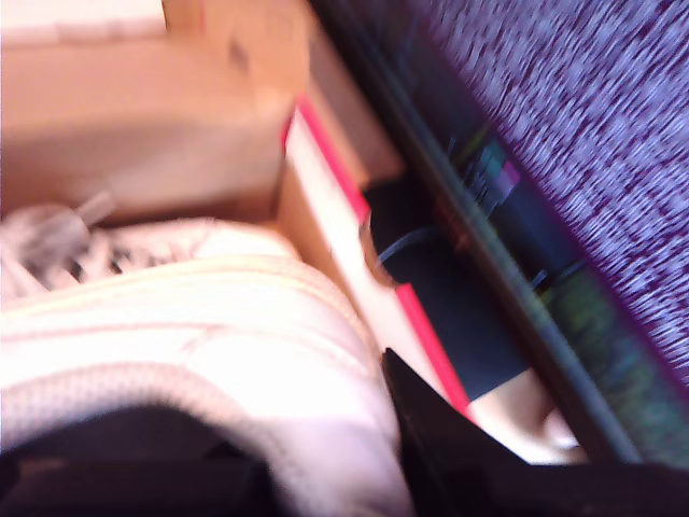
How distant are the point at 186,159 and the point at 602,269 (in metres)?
0.22

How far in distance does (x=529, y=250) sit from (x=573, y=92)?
0.07 metres

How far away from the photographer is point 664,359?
19.9 cm

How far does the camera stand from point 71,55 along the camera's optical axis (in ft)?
1.20

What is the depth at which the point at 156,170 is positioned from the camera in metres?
0.28

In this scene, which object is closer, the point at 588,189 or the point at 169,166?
the point at 588,189

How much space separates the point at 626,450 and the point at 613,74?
163mm

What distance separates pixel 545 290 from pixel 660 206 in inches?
2.57

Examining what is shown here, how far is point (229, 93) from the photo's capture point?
313 millimetres

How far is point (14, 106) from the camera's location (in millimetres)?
263

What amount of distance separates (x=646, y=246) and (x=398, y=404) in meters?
0.15

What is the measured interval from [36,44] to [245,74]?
0.511 ft

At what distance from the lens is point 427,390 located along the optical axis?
0.11 m

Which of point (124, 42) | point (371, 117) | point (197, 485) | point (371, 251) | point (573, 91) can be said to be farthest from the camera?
point (124, 42)

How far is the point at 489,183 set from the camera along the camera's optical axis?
0.25 m

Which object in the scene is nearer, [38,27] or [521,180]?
[521,180]

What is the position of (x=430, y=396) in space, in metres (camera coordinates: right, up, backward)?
(0.016, -0.029, -0.102)

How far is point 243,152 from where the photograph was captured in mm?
290

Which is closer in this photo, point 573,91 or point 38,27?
point 573,91

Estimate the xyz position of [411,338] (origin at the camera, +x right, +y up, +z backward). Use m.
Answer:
(0.030, -0.039, -0.238)

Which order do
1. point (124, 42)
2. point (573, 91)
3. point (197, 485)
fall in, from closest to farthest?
point (197, 485) → point (573, 91) → point (124, 42)

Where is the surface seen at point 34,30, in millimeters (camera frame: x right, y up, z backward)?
(-228, 165, -353)

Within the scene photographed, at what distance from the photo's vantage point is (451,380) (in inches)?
9.00
